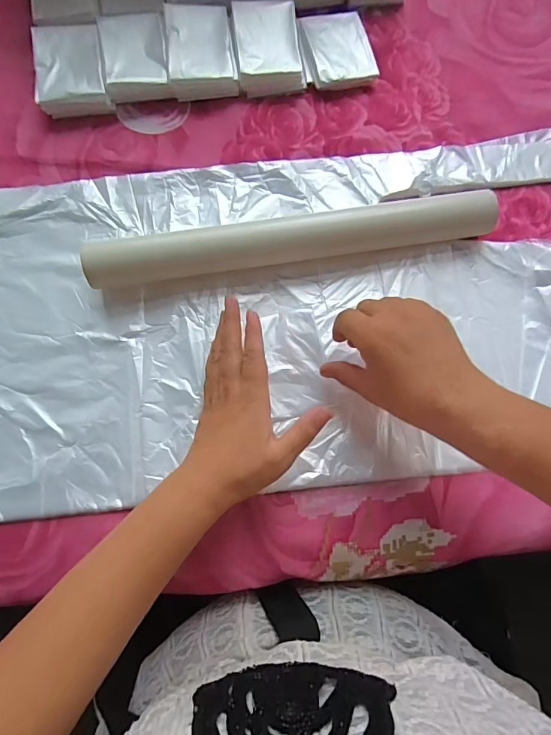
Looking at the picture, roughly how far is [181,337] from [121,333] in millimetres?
54

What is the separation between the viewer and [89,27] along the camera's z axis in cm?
40.7

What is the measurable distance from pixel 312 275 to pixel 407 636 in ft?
1.015

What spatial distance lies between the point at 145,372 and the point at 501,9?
1.752 ft

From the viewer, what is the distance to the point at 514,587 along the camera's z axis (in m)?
0.442

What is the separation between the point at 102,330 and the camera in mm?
372

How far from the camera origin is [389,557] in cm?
34.3

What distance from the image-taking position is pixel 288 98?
42.5 centimetres

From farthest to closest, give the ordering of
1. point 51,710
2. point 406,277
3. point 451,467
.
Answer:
1. point 406,277
2. point 451,467
3. point 51,710

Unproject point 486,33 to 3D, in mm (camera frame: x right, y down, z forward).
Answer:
(224, -355, 443)

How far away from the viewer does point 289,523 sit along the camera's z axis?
1.115 ft

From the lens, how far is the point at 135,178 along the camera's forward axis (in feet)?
1.296

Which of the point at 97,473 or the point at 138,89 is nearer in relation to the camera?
the point at 97,473

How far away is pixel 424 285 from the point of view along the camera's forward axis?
1.246 feet

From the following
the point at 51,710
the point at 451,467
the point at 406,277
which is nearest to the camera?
the point at 51,710

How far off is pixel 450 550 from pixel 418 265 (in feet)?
0.813

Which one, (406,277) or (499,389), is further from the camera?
(406,277)

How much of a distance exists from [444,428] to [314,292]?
0.571 feet

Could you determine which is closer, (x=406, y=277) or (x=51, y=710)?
(x=51, y=710)

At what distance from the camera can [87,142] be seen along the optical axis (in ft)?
1.353

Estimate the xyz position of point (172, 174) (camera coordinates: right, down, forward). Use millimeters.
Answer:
(-98, -184, 396)

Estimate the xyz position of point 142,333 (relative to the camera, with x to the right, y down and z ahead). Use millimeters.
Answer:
(-118, -31, 371)

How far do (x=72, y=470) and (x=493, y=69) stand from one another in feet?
1.856
